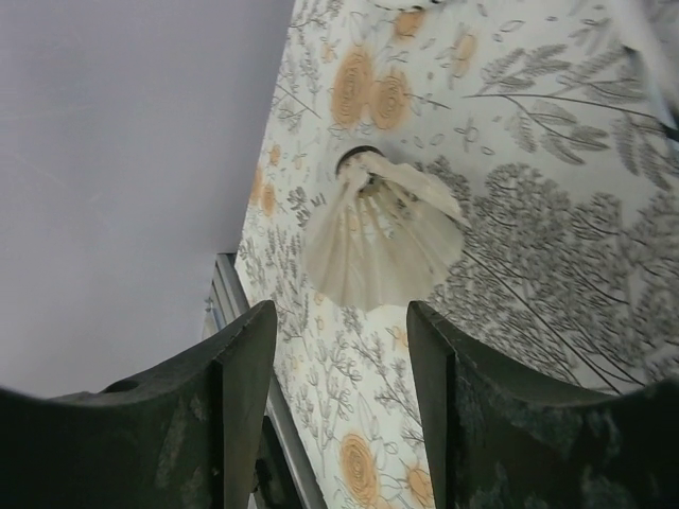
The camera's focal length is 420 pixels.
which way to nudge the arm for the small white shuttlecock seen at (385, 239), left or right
right
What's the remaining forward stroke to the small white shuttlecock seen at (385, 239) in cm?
5.9
